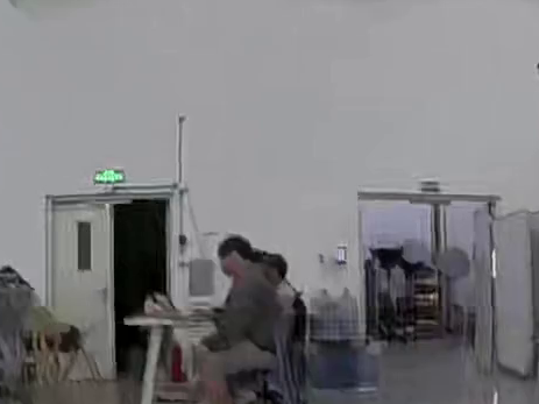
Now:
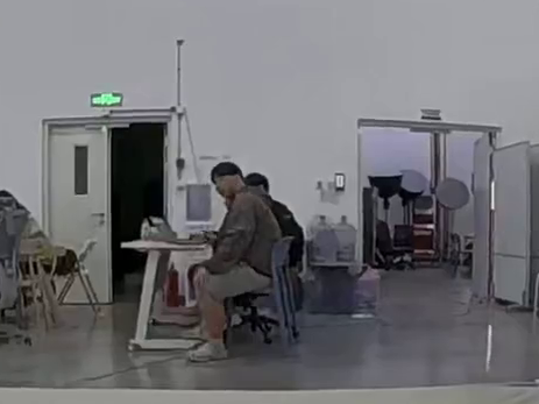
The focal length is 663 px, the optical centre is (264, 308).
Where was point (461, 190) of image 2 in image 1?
[462, 260]
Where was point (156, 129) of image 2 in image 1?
[158, 206]
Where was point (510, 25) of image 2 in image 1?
[505, 94]
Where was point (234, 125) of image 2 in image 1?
[234, 201]
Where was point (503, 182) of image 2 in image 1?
[503, 250]
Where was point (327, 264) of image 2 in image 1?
[330, 338]
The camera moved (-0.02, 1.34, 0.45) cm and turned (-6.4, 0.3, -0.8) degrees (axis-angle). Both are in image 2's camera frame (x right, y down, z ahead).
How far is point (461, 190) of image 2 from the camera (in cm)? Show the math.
Same point in image 1: (462, 260)
Lens distortion: too large to triangulate
Depth ≈ 787.8 cm
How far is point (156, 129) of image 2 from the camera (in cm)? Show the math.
Same point in image 1: (158, 206)
Lens distortion: too large to triangulate
Depth ≈ 707.6 cm
